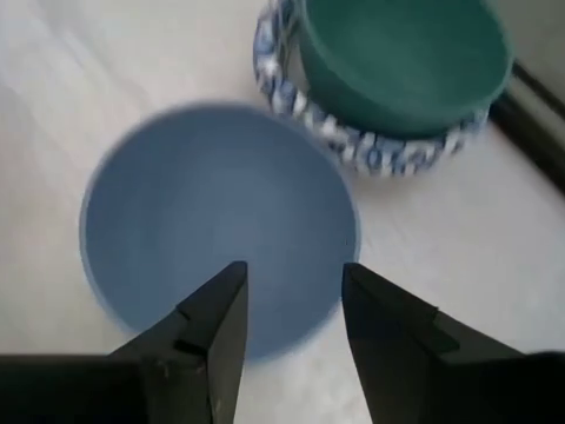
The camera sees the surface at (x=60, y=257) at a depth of 24.9 cm.
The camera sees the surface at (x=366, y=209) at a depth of 31.5 cm.
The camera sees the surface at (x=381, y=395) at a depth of 7.9 cm.
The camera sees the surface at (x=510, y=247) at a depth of 33.1 cm.
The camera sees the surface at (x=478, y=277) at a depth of 31.5 cm.
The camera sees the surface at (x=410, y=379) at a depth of 6.7 cm.
